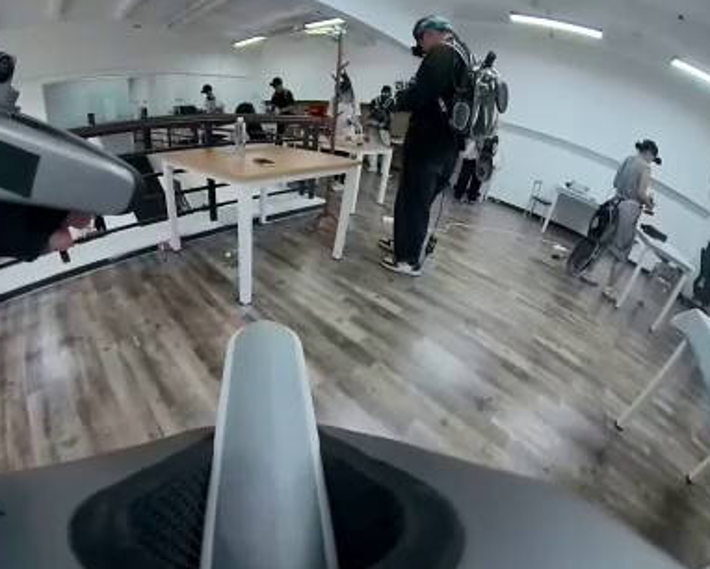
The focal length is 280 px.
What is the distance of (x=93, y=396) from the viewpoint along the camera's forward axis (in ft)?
2.62

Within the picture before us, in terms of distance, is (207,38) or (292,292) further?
(207,38)

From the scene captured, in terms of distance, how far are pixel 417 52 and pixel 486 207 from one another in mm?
3835

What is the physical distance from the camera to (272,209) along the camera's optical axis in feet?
9.24

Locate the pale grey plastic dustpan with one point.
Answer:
[261, 430]

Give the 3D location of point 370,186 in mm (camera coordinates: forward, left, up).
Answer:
(4594, -297, 1590)

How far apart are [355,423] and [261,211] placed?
214.9 cm

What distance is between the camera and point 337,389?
121.3 centimetres

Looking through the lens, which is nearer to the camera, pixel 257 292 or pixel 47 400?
pixel 47 400

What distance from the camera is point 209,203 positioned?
2.17 m

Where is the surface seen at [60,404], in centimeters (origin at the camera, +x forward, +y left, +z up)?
(69.7, 118.3, -52.4)

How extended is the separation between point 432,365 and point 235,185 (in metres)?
1.34

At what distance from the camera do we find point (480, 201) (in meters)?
5.22

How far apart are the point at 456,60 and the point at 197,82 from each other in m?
6.72

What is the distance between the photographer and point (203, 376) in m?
1.07

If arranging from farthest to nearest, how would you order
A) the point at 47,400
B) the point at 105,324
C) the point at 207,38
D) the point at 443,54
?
1. the point at 207,38
2. the point at 443,54
3. the point at 105,324
4. the point at 47,400

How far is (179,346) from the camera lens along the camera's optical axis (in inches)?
45.84

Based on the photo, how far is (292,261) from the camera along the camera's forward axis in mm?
2082
